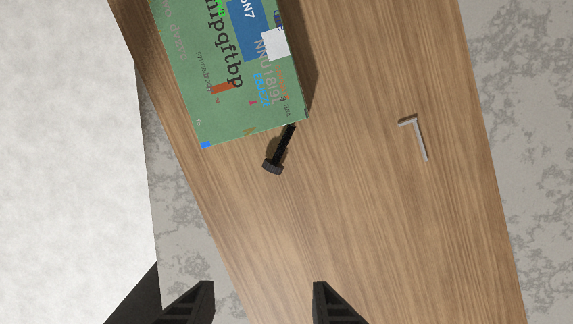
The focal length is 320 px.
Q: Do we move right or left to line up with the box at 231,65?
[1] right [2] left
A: [2]
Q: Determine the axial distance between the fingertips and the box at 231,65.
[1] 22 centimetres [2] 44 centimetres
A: [1]
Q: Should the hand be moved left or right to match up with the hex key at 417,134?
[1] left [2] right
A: [2]
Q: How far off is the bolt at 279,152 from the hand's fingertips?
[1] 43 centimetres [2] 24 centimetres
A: [2]
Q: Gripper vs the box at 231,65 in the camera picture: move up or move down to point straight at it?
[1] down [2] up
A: [2]
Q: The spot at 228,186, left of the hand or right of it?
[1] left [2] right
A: [1]
